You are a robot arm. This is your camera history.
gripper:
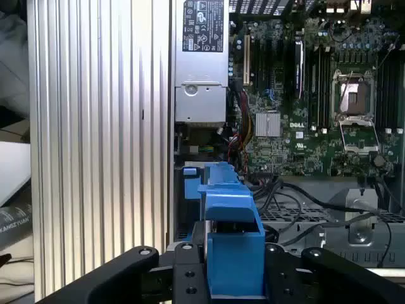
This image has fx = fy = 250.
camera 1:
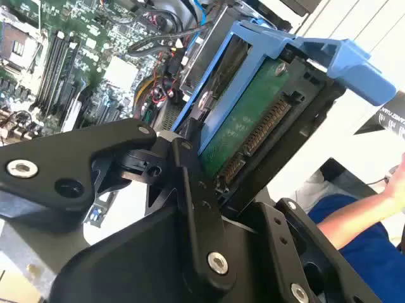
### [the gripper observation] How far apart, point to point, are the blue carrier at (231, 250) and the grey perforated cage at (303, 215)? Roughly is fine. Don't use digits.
Thirty-six centimetres

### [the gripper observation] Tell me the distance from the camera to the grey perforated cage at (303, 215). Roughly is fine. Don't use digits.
Forty-two centimetres

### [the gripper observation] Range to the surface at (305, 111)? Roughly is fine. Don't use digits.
Forty-five centimetres

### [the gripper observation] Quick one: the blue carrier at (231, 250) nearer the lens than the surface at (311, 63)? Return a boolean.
True

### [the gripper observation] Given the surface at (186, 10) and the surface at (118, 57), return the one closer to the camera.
The surface at (186, 10)

